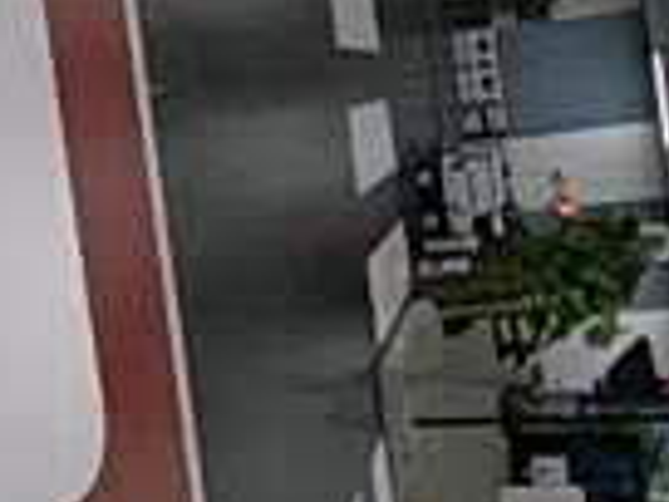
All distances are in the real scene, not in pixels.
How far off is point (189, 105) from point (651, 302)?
32.866ft

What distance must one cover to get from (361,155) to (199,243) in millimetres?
3396

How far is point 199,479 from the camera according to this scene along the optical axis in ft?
11.189

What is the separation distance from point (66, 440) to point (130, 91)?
267.6 cm

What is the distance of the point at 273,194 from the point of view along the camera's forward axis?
15.319 ft

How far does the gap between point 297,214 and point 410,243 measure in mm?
3619

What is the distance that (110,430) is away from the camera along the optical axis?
9.059 ft

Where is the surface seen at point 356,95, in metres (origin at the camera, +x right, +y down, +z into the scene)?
(0.116, -1.003, 7.041)

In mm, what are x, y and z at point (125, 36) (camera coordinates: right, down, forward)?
(-630, -645, 3154)

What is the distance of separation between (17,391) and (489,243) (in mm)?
9097

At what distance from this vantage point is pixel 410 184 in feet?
29.303

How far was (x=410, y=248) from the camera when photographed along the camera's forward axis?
8575mm

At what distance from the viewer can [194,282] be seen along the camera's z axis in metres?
3.526

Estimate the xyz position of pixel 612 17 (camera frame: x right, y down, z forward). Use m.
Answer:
(3.077, -2.706, 13.009)

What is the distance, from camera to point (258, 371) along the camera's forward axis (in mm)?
4153

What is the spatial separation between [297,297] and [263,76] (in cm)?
99.0

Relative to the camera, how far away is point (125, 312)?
2.974m

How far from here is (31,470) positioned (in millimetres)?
539
